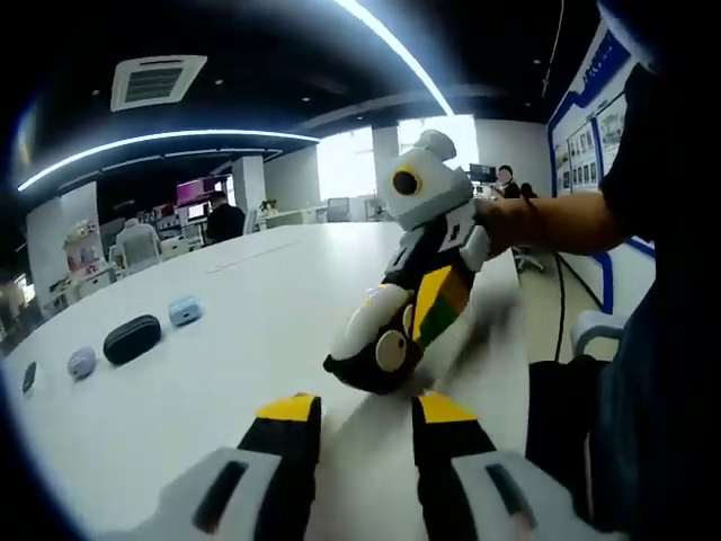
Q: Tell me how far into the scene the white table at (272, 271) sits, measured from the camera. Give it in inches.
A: Estimated at 16.3 inches.
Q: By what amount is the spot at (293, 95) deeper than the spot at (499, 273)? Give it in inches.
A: The gap is 96.8 inches.
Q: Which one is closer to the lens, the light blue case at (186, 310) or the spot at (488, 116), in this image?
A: The light blue case at (186, 310) is nearer the lens.
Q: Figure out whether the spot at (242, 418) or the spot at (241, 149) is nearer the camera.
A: I'd say the spot at (242, 418).
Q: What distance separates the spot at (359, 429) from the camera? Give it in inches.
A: About 4.5 inches.
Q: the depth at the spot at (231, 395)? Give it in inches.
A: Its depth is about 5.3 inches.
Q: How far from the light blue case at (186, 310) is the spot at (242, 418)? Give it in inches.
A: roughly 7.6 inches
